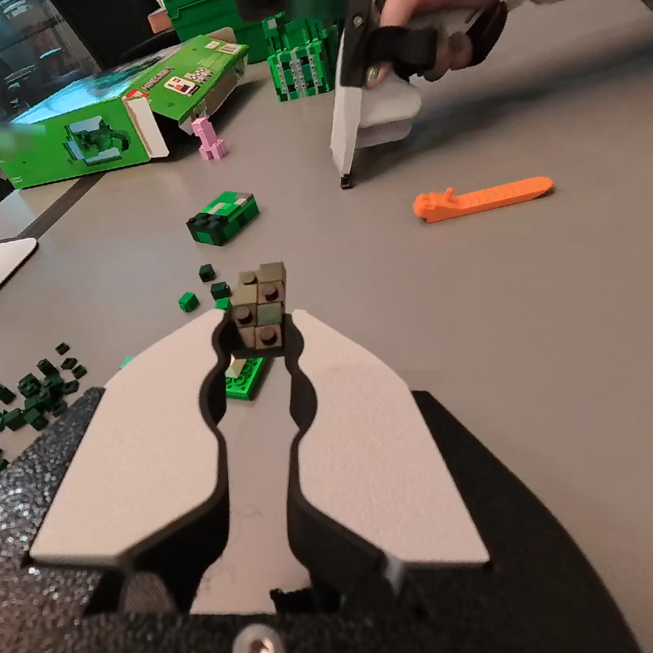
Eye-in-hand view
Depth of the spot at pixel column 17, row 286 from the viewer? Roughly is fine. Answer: Estimated at 37 cm.
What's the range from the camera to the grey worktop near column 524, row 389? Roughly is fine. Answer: The camera is 19 cm from the grey worktop near column 524, row 389.
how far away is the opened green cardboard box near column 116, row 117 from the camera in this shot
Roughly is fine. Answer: It's about 48 cm away.
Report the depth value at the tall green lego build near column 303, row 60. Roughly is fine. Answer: It's about 51 cm away.
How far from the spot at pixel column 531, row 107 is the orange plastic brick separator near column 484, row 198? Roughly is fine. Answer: Somewhere around 13 cm.
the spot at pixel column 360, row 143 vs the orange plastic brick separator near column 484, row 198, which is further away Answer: The spot at pixel column 360, row 143, it's more distant.
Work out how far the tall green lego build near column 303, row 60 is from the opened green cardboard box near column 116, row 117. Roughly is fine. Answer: roughly 22 cm
